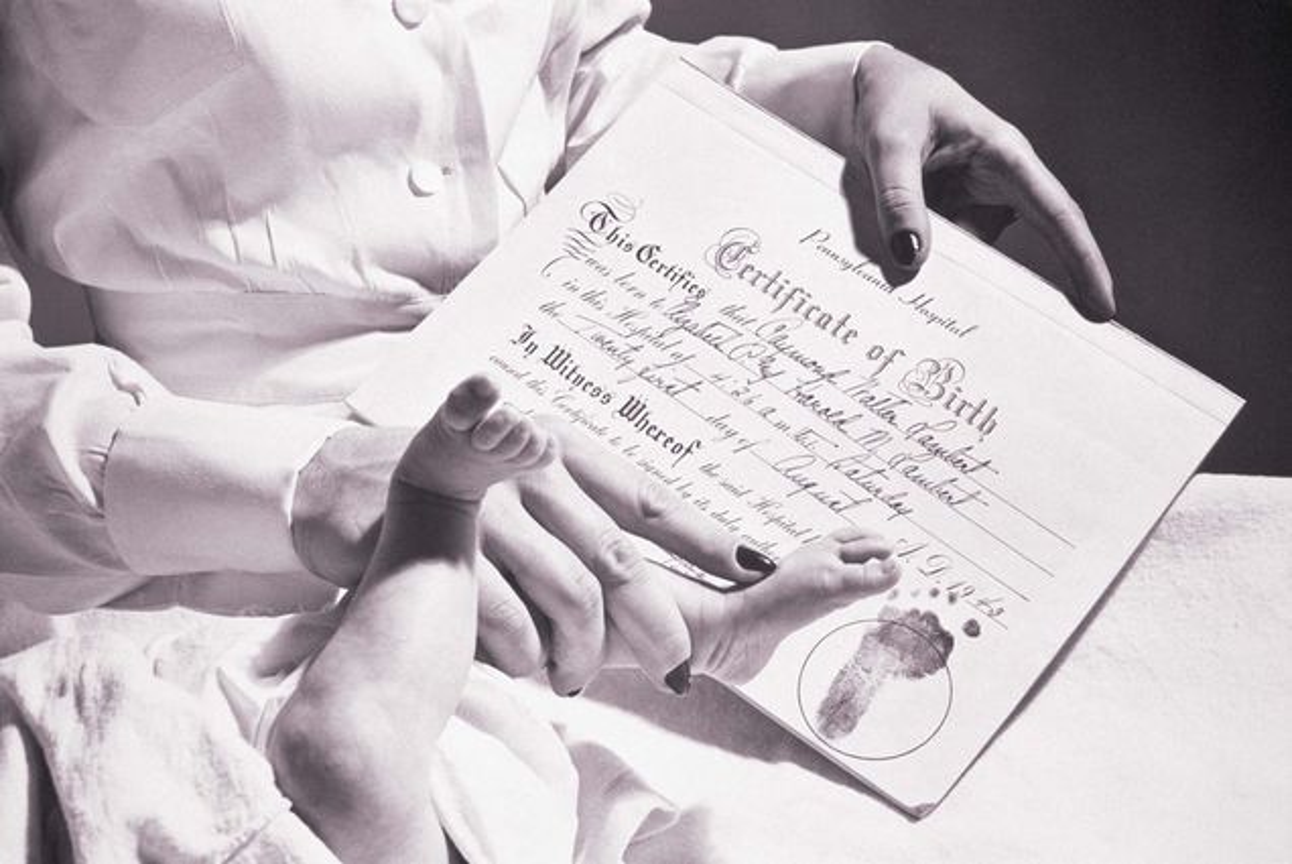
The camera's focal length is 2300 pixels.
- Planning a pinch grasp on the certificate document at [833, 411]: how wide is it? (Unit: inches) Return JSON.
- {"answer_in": 9.6}
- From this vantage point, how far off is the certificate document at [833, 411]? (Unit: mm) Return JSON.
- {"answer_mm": 823}
